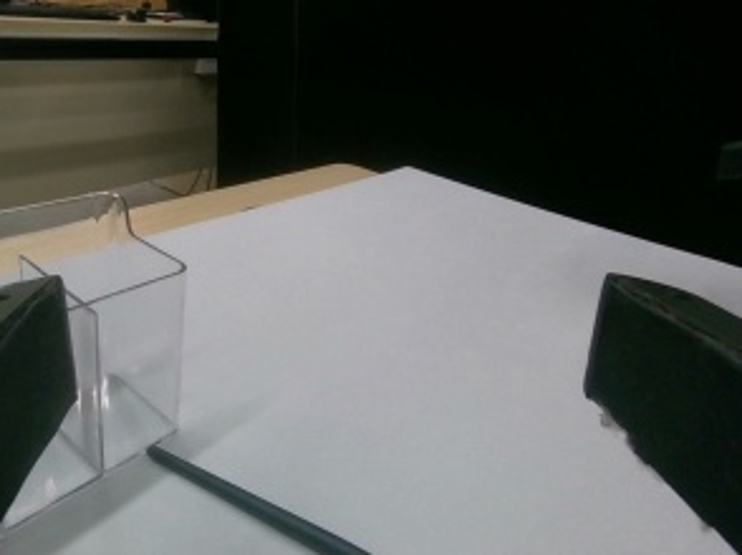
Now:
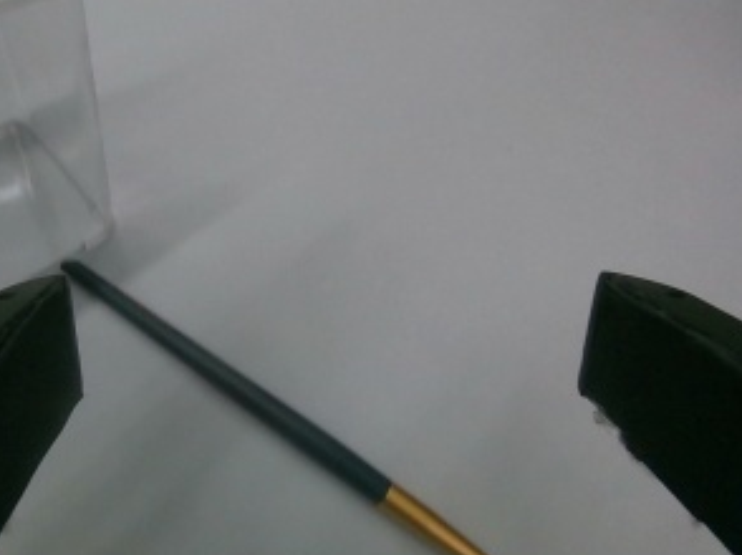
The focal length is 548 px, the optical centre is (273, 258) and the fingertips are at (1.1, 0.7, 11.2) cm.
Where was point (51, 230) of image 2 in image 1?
[138, 432]
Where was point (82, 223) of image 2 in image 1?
[158, 427]
